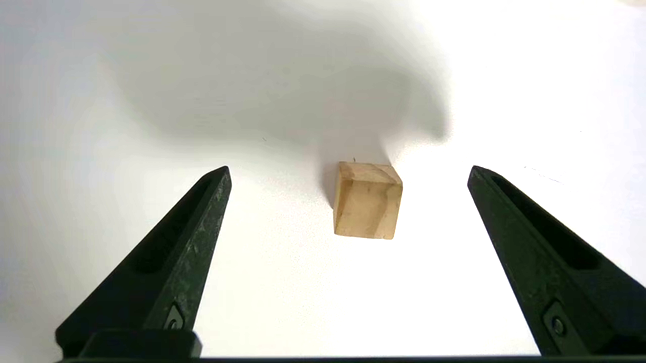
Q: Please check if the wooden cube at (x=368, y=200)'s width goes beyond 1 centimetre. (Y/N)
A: Y.
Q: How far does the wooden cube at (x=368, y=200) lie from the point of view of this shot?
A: 13.0 centimetres.
